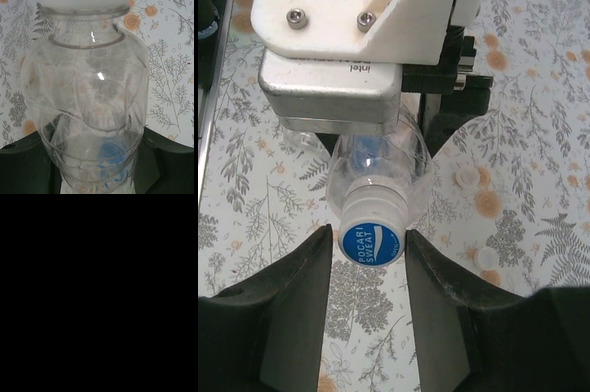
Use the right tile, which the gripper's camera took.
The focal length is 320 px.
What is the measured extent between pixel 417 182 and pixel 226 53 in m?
0.402

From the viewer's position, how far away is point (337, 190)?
16.8 centimetres

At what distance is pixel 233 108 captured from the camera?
40.7cm

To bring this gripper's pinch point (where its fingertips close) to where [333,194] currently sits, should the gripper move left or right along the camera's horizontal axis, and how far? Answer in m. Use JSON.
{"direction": "left", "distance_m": 0.021}

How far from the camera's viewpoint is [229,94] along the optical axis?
412 mm

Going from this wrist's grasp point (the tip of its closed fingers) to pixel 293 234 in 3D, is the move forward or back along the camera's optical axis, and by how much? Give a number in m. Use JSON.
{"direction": "forward", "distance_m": 0.235}

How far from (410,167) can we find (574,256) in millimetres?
421

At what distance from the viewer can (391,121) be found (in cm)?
10.4

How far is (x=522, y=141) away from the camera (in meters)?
0.523

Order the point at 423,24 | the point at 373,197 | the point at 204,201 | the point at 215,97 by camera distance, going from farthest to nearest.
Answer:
the point at 215,97 → the point at 204,201 → the point at 373,197 → the point at 423,24

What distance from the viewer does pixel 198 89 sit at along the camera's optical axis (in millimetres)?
403

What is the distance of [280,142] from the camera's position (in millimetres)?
412

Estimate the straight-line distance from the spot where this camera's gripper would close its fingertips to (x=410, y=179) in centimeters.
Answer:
3.7

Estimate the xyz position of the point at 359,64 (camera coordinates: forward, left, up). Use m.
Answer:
(0.089, 0.010, 0.037)

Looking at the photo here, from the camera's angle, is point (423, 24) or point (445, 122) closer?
point (423, 24)

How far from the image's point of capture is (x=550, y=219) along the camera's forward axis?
49.4 centimetres

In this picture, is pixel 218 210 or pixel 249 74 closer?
pixel 218 210

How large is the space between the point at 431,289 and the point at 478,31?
1.939 ft

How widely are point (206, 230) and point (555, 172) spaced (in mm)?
507

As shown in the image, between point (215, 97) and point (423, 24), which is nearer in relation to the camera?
point (423, 24)

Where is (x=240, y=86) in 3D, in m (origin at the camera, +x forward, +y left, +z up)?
(0.419, 0.209, 0.149)

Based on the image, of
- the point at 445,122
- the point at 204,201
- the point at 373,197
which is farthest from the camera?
the point at 204,201

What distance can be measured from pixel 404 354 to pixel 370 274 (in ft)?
0.332

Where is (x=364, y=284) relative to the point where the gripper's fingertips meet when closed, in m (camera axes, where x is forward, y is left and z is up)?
(0.242, 0.024, -0.090)

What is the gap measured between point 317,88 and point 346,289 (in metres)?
0.329

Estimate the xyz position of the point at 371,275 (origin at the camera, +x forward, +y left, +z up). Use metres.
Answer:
(0.396, 0.028, -0.098)

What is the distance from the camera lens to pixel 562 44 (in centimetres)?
61.8
